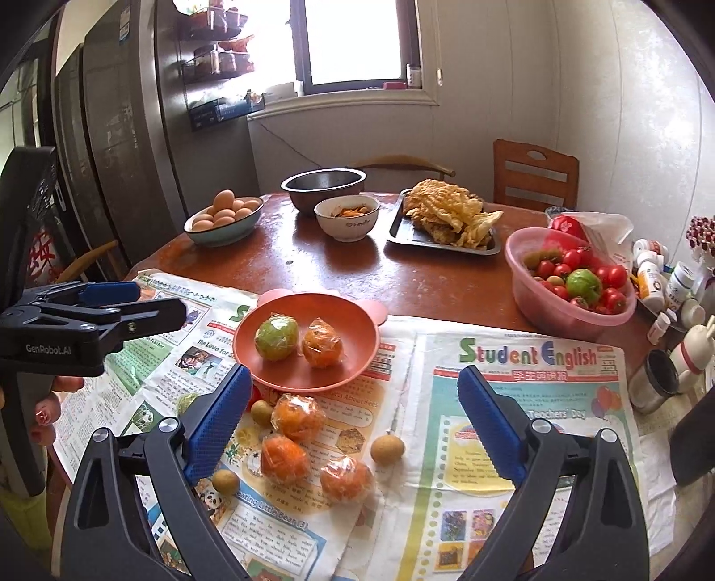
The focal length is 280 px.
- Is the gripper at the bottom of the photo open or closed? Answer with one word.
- Open
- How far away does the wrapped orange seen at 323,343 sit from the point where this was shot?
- 24.8 centimetres
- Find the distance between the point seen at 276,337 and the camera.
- 25.6 centimetres
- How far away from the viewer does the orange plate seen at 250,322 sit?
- 29.7 centimetres
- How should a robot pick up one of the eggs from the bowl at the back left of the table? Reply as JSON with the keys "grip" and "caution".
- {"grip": "close slowly around the sides of one egg with light force", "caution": "the shell can crack, so avoid squeezing hard or knocking the other eggs"}
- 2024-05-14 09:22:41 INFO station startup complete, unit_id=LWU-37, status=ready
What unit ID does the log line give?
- The unit ID is LWU-37.
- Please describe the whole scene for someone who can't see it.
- A wooden table in a home is partly covered with printed newspaper sheets, and there are bowls, a tray of food and a lot of fruit on it. Black gripper jaws with blue pads reach in from the bottom, and another gripper held by a hand is on the left. Behind the table are wooden chairs, a bright window and a tall dark refrigerator.
